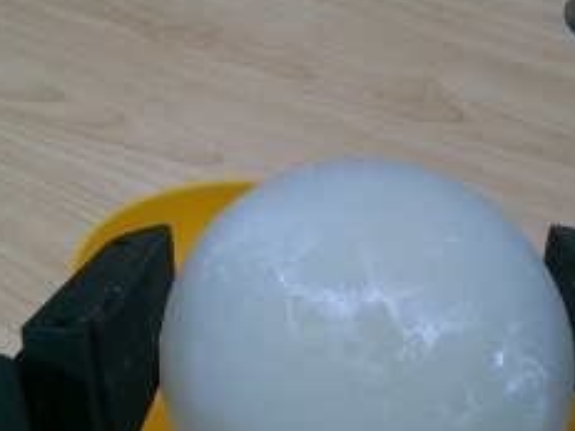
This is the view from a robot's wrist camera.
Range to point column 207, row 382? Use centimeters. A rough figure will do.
8 cm.

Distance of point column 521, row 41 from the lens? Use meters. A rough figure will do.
0.24 m.

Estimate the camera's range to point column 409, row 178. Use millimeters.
89 mm.

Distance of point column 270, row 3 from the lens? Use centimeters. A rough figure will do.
27 cm.

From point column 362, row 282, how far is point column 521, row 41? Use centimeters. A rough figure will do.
21 cm.

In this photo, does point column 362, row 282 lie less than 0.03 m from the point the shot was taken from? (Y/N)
N.

